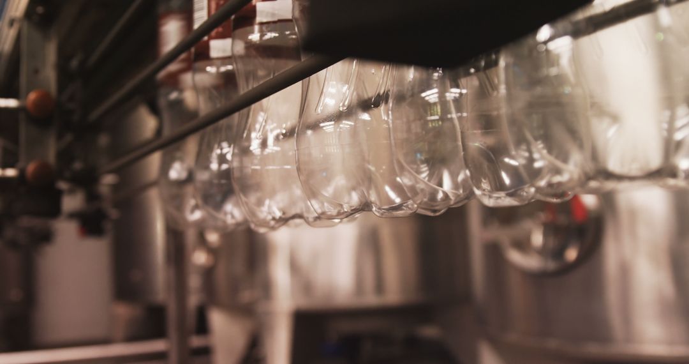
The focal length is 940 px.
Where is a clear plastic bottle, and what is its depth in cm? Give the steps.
Position in the image: (527, 122)
Edge pixels: (521, 204), (541, 27)
Size in pixels = √((541 − 521)² + (204 − 27)²) = 178 px
Real size ≈ 15.4 cm
Depth = focal length × real size / size in pixels = 940 × 15.4 / 178 = 81.3 cm
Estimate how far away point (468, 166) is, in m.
0.762
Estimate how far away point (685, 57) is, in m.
0.844
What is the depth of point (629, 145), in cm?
87.0
